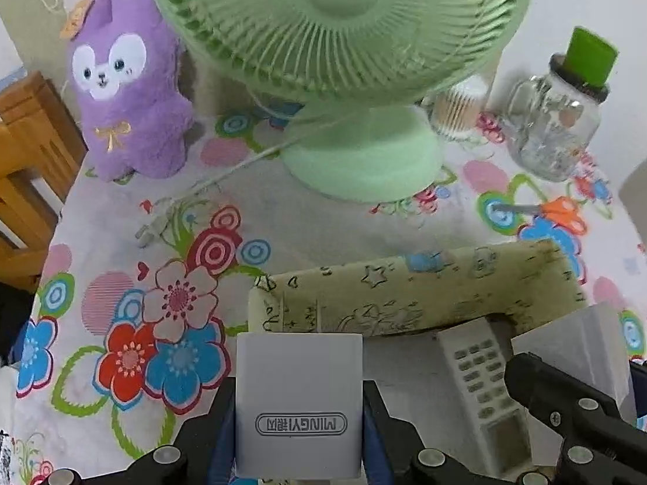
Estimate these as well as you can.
Operator: The arm sets a ruler down so it separates the white remote control near <482, 390> from the white charger block near <299, 402>. Which side of the ruler is the white charger block near <299, 402> on in the image, right or left?
Robot: Left.
Operator: Scanning the image from left to right, is the purple plush toy near <128, 81> passed before the white remote control near <482, 390>?
Robot: Yes.
Operator: After rotating the image 180 degrees, does the white charger block near <299, 402> appear to the left of the purple plush toy near <128, 81>?
Robot: Yes.
